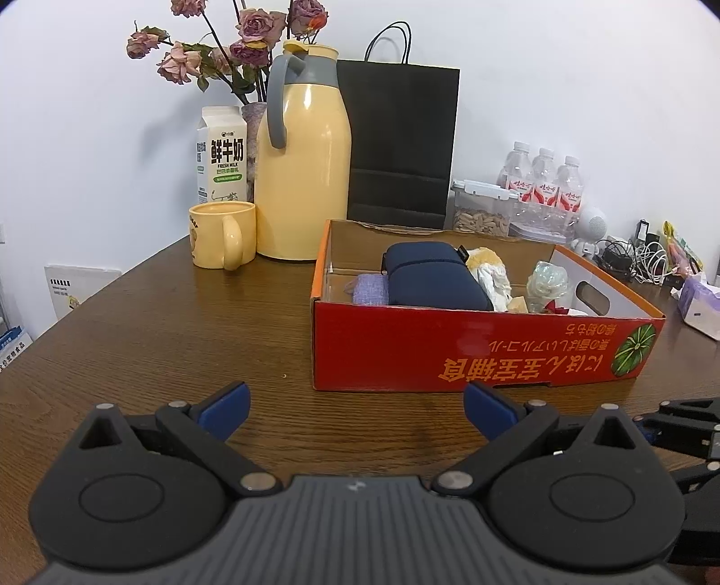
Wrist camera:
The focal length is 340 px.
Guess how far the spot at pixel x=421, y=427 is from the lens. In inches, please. Approx. 8 inches.
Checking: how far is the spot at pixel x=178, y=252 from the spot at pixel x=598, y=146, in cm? Approx. 88 centimeters.
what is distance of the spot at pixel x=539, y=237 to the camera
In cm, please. Approx. 54 centimeters.
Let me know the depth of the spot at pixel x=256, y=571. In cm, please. Approx. 4 centimeters.
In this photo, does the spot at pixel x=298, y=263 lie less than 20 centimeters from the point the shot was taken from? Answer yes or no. No.
